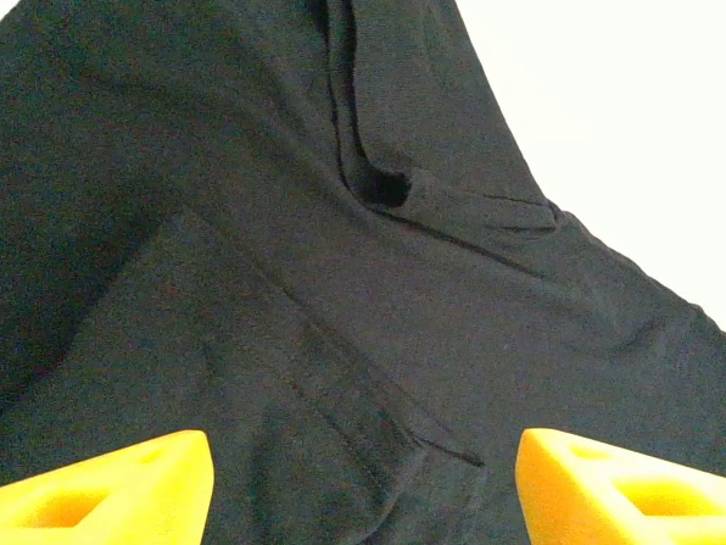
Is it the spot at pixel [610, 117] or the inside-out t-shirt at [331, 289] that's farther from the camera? spot at pixel [610, 117]
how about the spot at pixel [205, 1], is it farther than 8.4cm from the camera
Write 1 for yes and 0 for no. 1
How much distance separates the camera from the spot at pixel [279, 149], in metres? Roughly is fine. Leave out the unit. 0.18
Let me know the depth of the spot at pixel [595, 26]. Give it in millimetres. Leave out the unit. 345
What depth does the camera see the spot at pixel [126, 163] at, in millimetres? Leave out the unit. 146
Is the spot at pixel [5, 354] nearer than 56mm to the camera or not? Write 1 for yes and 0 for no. 0
